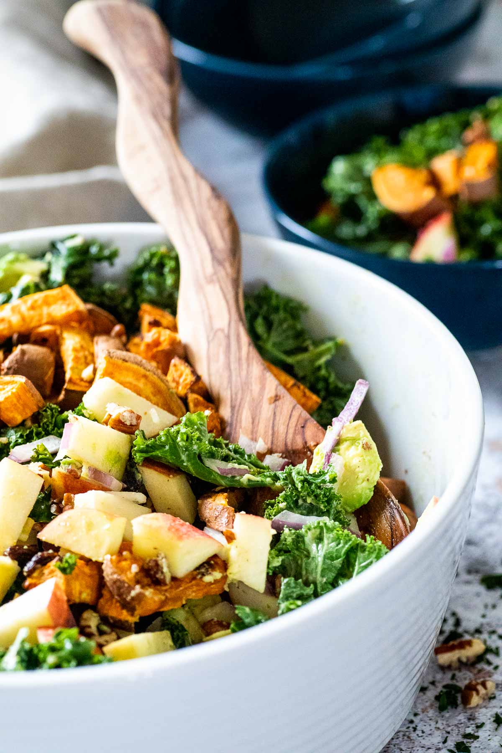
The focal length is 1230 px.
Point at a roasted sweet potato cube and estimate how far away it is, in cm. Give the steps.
Position in the image: (140, 380)
Edges: (102, 355), (186, 411)
Size in the image = sqrt((186 - 102)^2 + (411 - 355)^2) = 101 px
Real size ≈ 3.6 cm
Distance = focal length * real size / size in the image = 1230 * 3.6 / 101 = 43.8 cm
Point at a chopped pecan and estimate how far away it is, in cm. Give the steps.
Position in the image: (459, 651)
Edges: (436, 657), (485, 646)
Size in the image = sqrt((485 - 436)^2 + (657 - 646)^2) = 50 px
Real size ≈ 1.8 cm
Distance = focal length * real size / size in the image = 1230 * 1.8 / 50 = 44.3 cm
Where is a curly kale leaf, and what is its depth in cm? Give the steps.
Position in the image: (202, 454)
Edges: (137, 433), (277, 477)
Size in the image = sqrt((277 - 137)^2 + (477 - 433)^2) = 147 px
Real size ≈ 4.8 cm
Distance = focal length * real size / size in the image = 1230 * 4.8 / 147 = 40.2 cm
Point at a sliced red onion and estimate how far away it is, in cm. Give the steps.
Position in the image: (343, 419)
Edges: (323, 469), (365, 380)
Size in the image = sqrt((365 - 323)^2 + (469 - 380)^2) = 98 px
Real size ≈ 3.4 cm
Distance = focal length * real size / size in the image = 1230 * 3.4 / 98 = 42.7 cm
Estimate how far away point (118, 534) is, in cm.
36.8
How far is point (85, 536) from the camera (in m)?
0.37
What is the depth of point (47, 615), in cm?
34.5
